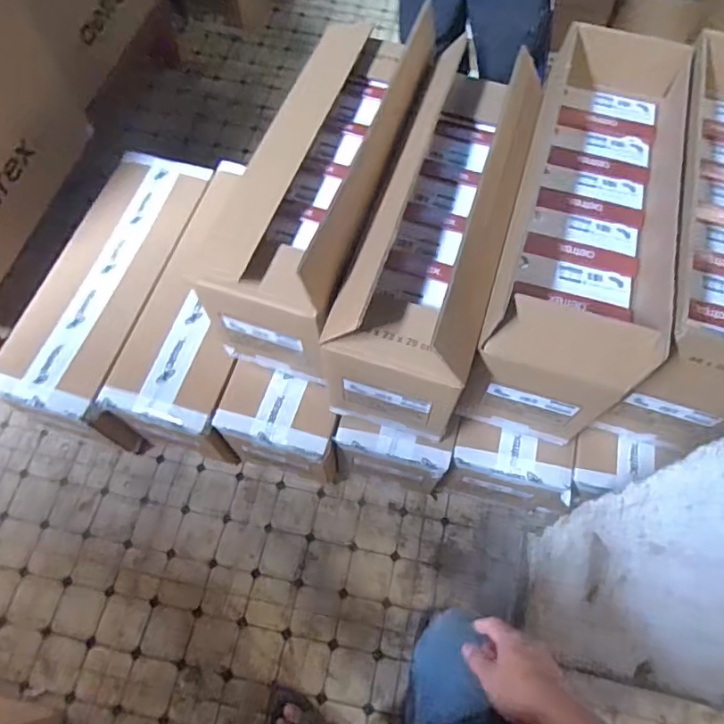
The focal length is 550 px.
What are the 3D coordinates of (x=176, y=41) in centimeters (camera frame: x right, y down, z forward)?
(-63.9, -110.5, 187.4)

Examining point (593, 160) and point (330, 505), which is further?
point (330, 505)

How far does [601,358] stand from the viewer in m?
0.79

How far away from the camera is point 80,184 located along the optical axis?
158.7cm

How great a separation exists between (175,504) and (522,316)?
38.13 inches

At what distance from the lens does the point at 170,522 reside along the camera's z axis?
131.7cm

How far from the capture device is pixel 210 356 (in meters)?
1.14

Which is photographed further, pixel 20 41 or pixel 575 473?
pixel 20 41

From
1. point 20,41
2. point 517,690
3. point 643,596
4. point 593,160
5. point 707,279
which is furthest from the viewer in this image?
point 20,41

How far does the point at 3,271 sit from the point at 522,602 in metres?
1.47

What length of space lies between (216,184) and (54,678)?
44.61 inches

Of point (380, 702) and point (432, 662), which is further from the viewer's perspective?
point (380, 702)

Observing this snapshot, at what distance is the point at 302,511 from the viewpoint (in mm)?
1330

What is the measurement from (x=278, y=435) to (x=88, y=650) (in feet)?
2.11

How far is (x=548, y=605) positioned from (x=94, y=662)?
0.96 metres

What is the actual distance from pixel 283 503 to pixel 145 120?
1409 mm

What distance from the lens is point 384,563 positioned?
1273 mm

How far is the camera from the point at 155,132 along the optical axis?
1.91 meters

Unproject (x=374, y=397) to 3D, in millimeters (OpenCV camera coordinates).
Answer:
(21, 59, 937)

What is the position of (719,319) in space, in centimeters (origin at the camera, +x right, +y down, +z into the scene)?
(58.3, -7.0, 88.1)

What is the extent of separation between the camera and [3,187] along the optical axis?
1.25m

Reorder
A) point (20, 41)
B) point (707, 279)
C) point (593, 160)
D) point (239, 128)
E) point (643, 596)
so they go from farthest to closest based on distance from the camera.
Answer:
point (239, 128) > point (20, 41) > point (593, 160) > point (707, 279) > point (643, 596)

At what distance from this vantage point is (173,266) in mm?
1242
